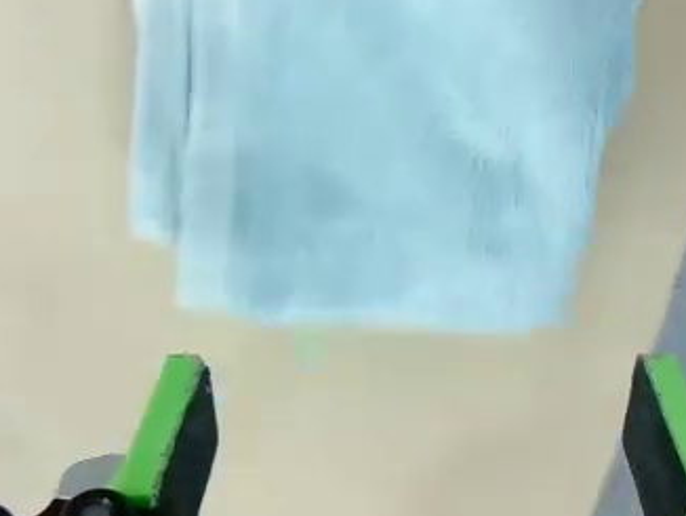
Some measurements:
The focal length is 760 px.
What is the distance between the camera and pixel [552, 426] (cm)? 40.8 cm
Tell me how far it is between pixel [501, 222] and pixel [552, 426]. Answer in cm. 18.9 cm
How far does pixel [320, 64] lie from the point of view of this shot (cm)? 25.9 cm
Taking depth into account, what's the distance between pixel [588, 464] and pixel [365, 401] (cm)? 13.7 cm
Estimate the distance from the camera to pixel [362, 222]. Answer in cm. 27.9 cm
At what distance from the camera does pixel [588, 464] appear (cm)? 42.1 cm
is pixel [501, 222] behind pixel [365, 401] depth-wise
Answer yes or no. no
Give the depth of pixel [634, 247] relative to the camera. Answer in cm. 34.1 cm
